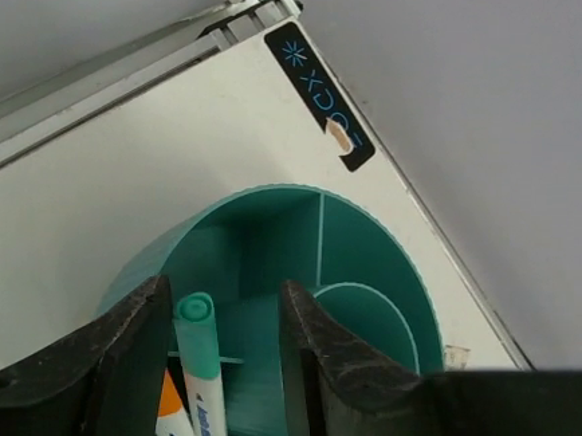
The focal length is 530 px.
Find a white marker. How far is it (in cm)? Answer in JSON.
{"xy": [193, 314], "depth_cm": 15.1}
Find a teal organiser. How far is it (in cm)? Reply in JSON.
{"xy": [266, 236], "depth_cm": 25.3}
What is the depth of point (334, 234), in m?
0.241
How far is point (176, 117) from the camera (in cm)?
30.7
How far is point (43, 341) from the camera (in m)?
0.247
